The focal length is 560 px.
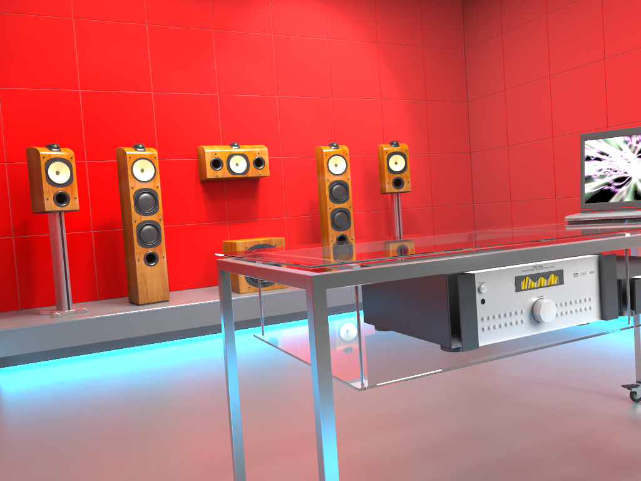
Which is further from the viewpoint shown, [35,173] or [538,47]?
[538,47]

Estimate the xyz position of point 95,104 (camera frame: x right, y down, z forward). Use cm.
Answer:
(-161, -97, 397)

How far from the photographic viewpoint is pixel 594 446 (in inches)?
66.9

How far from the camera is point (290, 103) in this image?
15.2ft

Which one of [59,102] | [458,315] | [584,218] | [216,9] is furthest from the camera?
[216,9]

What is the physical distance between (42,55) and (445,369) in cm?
385

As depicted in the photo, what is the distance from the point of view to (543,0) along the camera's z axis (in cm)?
454

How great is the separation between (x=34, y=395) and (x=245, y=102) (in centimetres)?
270

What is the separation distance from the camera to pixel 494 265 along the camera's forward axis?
39.9 inches

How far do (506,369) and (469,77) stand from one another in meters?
3.63

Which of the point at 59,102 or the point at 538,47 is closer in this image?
the point at 59,102

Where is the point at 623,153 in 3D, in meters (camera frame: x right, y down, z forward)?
(0.98, -0.28, 1.80)

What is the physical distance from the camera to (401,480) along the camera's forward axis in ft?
5.16

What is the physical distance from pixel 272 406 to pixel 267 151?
8.10 feet

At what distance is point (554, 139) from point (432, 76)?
4.33 feet

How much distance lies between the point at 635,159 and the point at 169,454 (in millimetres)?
1801

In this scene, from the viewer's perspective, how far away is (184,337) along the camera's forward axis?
3684 mm

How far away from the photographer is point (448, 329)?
1059 millimetres

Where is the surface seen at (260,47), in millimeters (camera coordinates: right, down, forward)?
(-490, -1565, 4499)

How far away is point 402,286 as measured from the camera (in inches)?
46.8

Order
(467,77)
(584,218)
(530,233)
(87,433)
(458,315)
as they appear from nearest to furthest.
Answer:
(458,315), (530,233), (584,218), (87,433), (467,77)

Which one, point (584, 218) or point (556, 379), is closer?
point (584, 218)

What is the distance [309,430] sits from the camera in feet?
6.49
